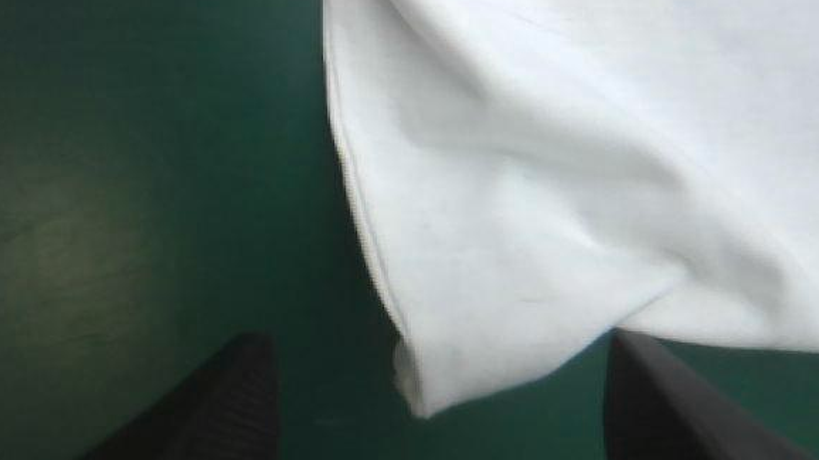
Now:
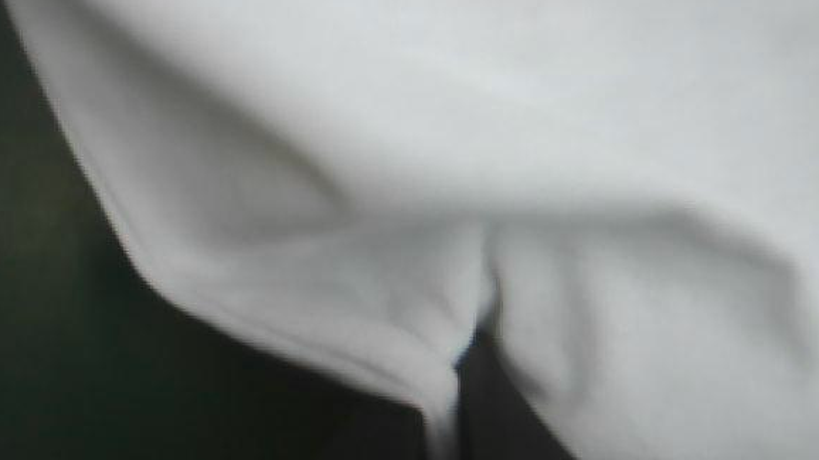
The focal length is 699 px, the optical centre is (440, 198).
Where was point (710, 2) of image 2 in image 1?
[690, 15]
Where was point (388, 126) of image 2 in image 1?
[507, 59]
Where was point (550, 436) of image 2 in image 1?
on the gripper
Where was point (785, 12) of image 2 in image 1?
[732, 25]
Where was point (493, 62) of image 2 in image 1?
[565, 35]
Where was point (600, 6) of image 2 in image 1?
[627, 10]
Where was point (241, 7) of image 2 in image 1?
out of view
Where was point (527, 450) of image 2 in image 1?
on the gripper
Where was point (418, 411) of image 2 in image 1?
on the gripper
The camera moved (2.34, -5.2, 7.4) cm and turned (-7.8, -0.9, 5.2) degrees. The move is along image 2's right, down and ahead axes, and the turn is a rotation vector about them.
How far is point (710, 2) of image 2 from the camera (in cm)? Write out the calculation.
Match in image 1: (690, 15)
Lens distortion: small
With the camera's turn undone = (690, 15) rotated by (7.8, 0.9, -5.2) degrees = (692, -117)
Shift in y = -117 - 2 = -119 px
Pixels from centre = -117 - 198 = -315 px
Depth = (focal length * move down - pixels from centre * move ahead) / shift = (699 * (-5.2) - (-315) * 7.4) / (-119) = (-3634.8 - (-2331)) / (-119) = -1303.8 / (-119) = 11.0 cm
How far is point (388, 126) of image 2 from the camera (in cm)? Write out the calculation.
Match in image 1: (507, 59)
Lens distortion: small
With the camera's turn undone = (507, 59) rotated by (7.8, 0.9, -5.2) degrees = (503, -50)
Shift in y = -50 - 126 = -176 px
Pixels from centre = -50 - 198 = -248 px
Depth = (focal length * move down - pixels from centre * move ahead) / shift = (699 * (-5.2) - (-248) * 7.4) / (-176) = (-3634.8 - (-1835.2)) / (-176) = -1799.6 / (-176) = 10.2 cm
